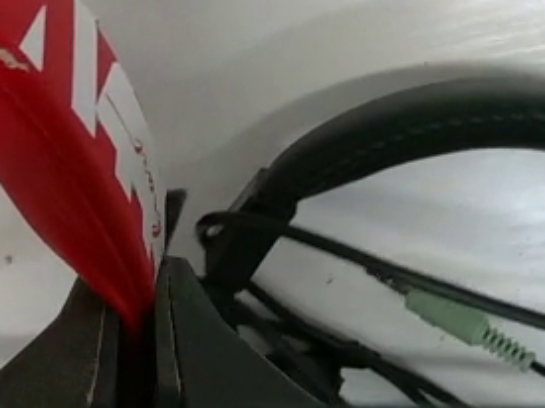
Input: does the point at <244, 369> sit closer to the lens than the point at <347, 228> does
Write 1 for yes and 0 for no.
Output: 1
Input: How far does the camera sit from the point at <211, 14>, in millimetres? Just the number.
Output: 201
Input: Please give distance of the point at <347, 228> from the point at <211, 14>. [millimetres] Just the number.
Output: 69
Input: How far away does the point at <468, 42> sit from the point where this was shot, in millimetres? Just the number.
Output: 197
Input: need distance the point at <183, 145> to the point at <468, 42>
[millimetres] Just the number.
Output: 78
